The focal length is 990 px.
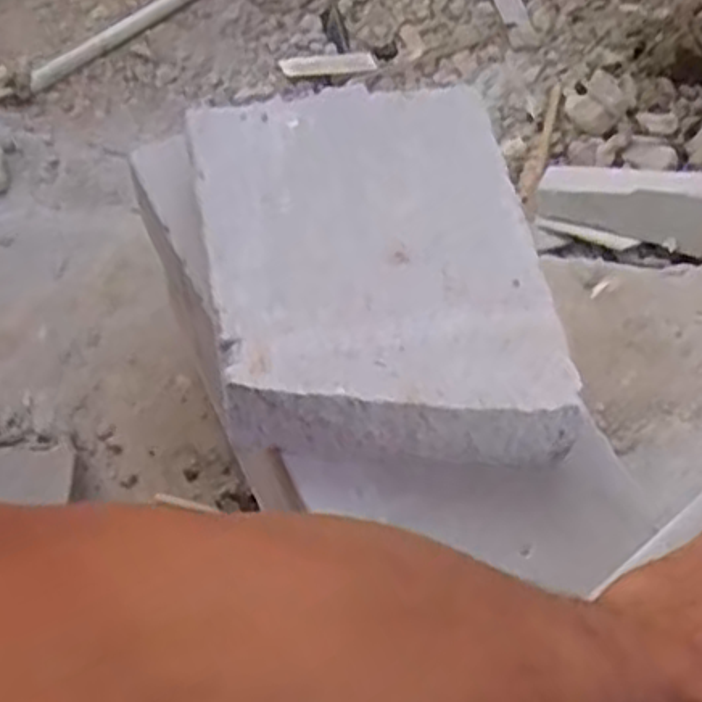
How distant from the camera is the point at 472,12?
1.330 m

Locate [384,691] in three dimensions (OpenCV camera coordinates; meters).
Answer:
(0.011, 0.109, 0.314)

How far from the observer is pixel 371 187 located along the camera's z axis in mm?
629

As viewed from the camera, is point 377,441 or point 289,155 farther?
point 289,155

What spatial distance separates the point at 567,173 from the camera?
1.162m

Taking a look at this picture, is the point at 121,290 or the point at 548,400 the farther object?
the point at 121,290

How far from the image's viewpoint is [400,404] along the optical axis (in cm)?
54.9

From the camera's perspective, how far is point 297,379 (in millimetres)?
551

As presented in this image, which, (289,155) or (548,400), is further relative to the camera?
(289,155)

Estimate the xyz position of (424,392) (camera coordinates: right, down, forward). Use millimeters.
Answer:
(41, 23, 550)

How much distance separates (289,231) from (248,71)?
2.217ft

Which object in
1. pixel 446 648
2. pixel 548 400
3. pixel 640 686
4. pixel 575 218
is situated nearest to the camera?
pixel 446 648

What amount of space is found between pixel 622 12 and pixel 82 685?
1318 mm

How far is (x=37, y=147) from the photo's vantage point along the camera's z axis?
1058 mm

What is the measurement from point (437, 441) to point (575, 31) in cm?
91.0

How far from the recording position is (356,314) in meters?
0.573

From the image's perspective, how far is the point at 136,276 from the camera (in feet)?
3.103

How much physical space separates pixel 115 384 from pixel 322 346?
406 millimetres

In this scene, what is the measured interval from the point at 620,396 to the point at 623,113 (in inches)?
17.70

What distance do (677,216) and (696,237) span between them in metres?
0.034

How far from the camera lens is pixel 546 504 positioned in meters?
0.599

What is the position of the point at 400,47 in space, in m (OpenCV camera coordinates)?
(0.063, -0.385, 1.279)

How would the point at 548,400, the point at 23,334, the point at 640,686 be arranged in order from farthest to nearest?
the point at 23,334 > the point at 548,400 > the point at 640,686
